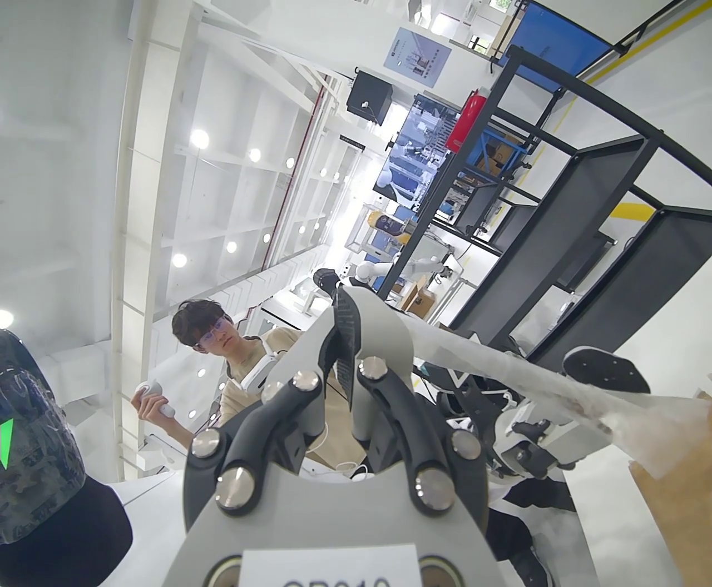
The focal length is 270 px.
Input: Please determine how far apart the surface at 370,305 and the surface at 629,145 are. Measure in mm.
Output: Roughly 826 mm in a straight line.
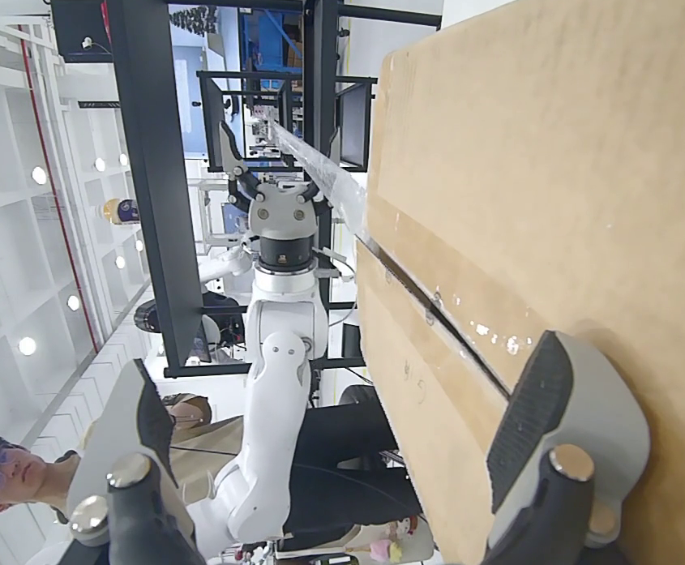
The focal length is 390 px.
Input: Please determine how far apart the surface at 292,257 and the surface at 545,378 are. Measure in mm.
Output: Roughly 392 mm in a straight line.
